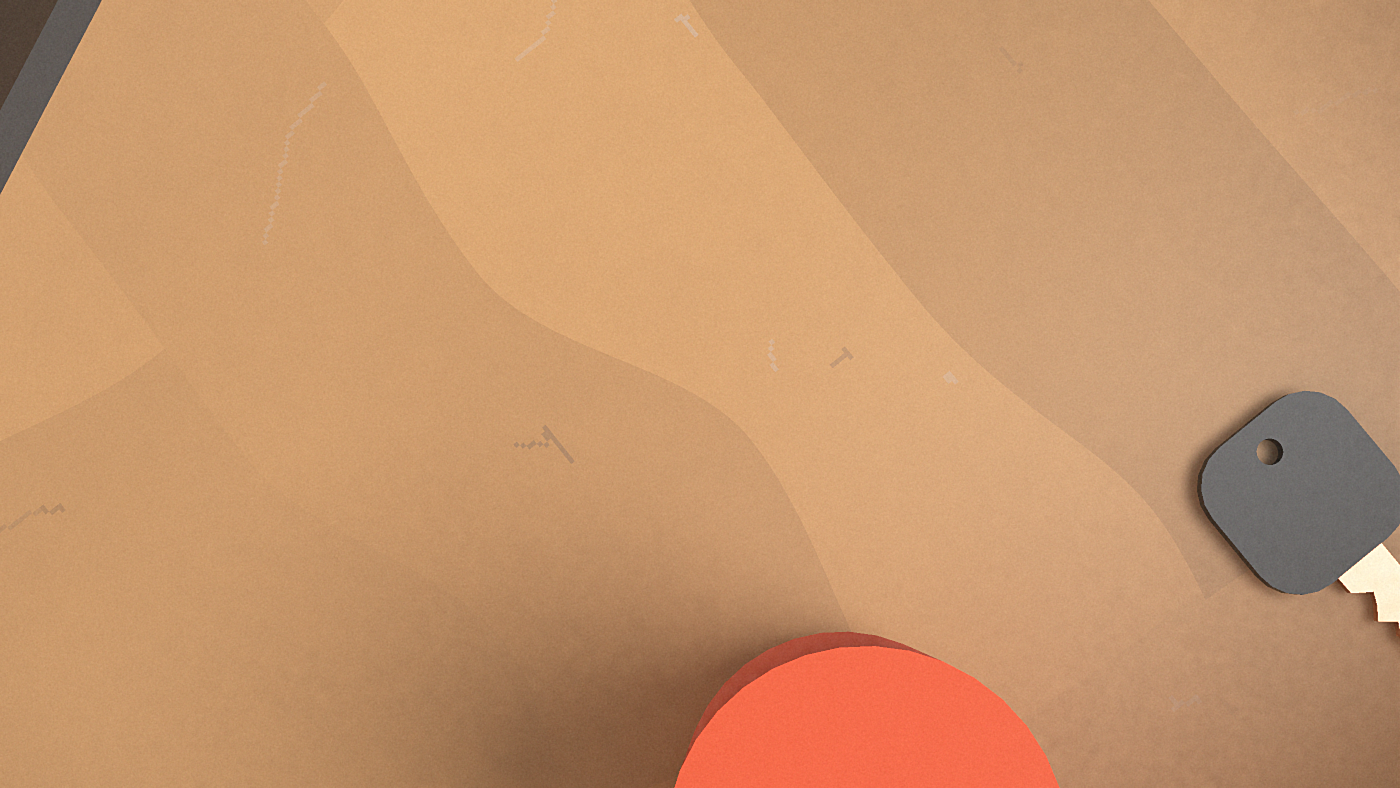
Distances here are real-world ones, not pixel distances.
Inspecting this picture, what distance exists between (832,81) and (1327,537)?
4.02 inches

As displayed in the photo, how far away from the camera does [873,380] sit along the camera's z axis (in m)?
0.362

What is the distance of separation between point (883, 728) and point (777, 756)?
0.043 ft

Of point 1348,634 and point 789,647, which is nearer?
point 789,647

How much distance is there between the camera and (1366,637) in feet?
1.172

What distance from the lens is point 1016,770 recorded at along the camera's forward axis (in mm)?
282

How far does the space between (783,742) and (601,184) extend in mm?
114

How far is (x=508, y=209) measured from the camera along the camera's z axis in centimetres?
36.5

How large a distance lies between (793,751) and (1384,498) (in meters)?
0.120

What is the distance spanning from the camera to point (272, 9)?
1.209 feet

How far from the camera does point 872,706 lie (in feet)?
0.928

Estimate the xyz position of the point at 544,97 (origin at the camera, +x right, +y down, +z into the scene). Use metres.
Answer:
(-0.024, -0.046, 0.366)

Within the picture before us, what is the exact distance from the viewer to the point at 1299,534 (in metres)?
0.355

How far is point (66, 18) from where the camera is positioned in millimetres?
212

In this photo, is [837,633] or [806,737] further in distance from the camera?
[837,633]

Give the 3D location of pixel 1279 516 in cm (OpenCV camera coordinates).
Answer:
(8.7, 1.8, 35.5)

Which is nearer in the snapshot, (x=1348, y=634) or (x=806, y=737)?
(x=806, y=737)

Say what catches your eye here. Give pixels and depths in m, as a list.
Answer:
- key (1308, 502): 0.356 m
